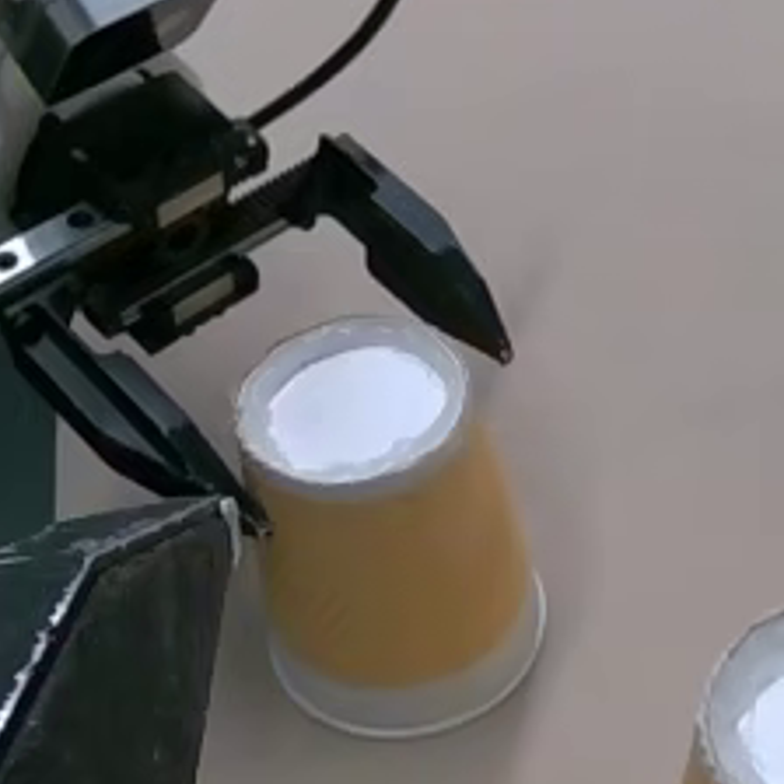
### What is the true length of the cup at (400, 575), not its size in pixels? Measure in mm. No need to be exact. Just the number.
101

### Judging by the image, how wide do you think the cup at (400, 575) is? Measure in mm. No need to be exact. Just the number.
59

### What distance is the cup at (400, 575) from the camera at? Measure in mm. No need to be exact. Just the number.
307

